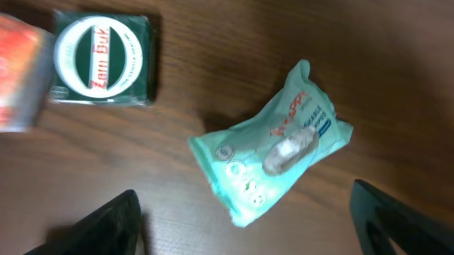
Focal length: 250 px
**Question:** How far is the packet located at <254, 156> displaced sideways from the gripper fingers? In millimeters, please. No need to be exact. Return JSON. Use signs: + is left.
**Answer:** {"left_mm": -11}

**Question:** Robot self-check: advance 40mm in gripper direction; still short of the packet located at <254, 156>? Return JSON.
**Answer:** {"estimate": true}

